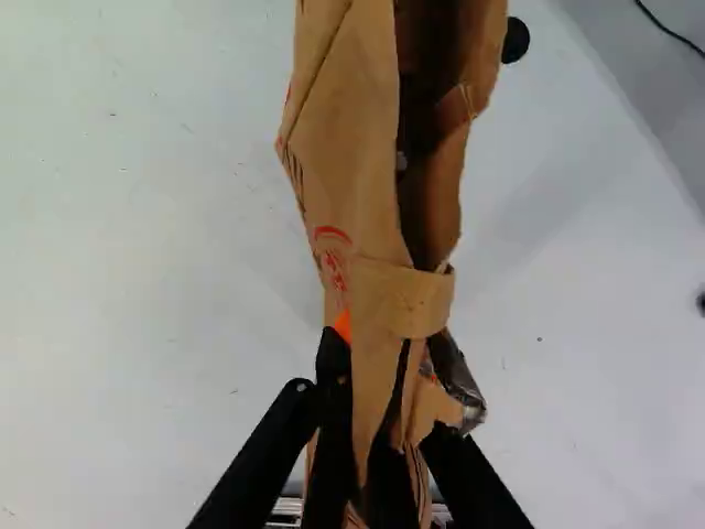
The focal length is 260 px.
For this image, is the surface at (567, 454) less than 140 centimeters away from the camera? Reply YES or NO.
YES.
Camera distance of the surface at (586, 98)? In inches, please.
Its depth is about 17.9 inches.
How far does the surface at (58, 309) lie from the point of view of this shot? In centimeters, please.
The depth is 54.0 centimeters.
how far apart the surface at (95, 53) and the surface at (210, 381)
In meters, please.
~0.657 meters
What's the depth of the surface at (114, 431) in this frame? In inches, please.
Maybe 23.6 inches.
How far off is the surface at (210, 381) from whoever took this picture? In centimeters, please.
It's about 57.3 centimeters away.
